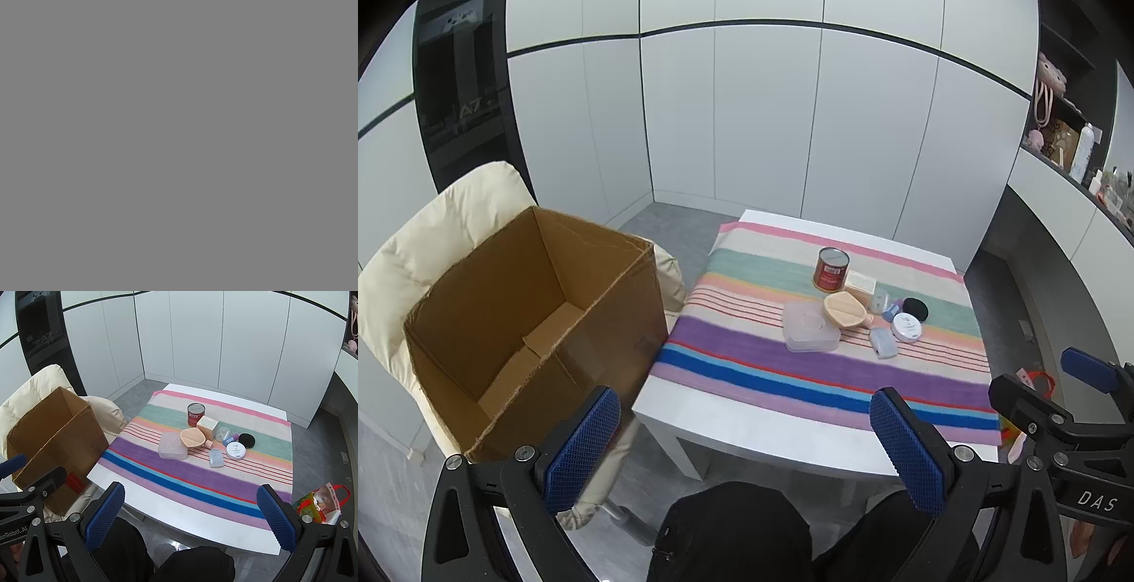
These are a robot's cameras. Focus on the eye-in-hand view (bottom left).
Query: quick check: the white table at column 201, row 531 or the spot at column 289, row 355 closer to cam?
Result: the white table at column 201, row 531
Query: Which is closer: the spot at column 139, row 440, the spot at column 191, row 310?
Result: the spot at column 139, row 440
Query: Say the depth of the spot at column 180, row 489. Roughly is fine.
Result: 15 in
Query: what depth is the spot at column 174, row 414 at
Roughly is fine.
Result: 22 in
Query: What is the Euclidean distance between the spot at column 139, row 440 and the white table at column 201, row 531? Roughly is fine.
Result: 13 in
